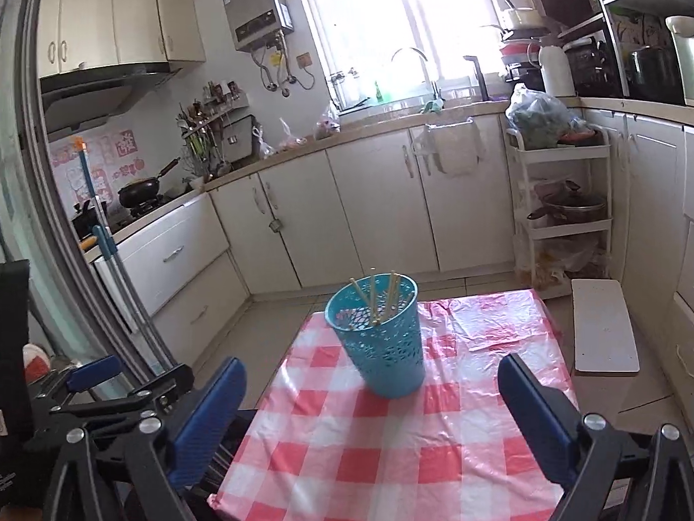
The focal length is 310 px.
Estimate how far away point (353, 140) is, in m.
1.218
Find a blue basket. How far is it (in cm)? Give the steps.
Pixel: (388, 350)
Edges: (343, 346), (420, 333)
Apparent size = √((420 - 343)² + (346 - 333)²) = 78 px
Real size ≈ 10.7 cm
Distance = focal length · real size / apparent size = 310 · 10.7 / 78 = 42.5 cm
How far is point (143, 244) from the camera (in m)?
1.040
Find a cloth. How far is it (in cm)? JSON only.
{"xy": [343, 480], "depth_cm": 34.2}
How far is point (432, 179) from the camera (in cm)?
122.9
